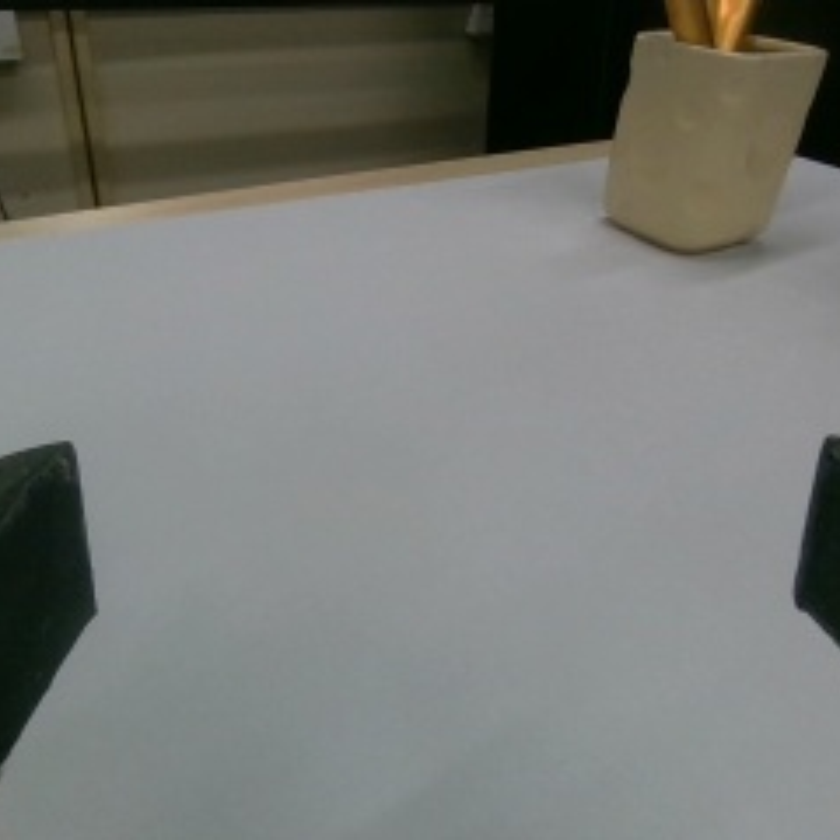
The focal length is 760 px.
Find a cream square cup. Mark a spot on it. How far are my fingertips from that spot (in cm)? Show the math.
Where the fingertips would meet: at (433, 470), depth ≈ 11.4 cm
Cream square cup: at (715, 145), depth ≈ 40.4 cm
Forward = object depth − fingertip depth = 40.4 − 11.4 = 29.0 cm
Right of the fingertips ≈ 17.6 cm
Down from the fingertips ≈ -15.5 cm
Distance = √(forward² + right² + down²) = √(29.0² + 17.6² + (-15.5)²) = 37.3 cm
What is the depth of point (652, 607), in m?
0.218
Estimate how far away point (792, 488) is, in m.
0.266
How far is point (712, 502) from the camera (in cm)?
25.8
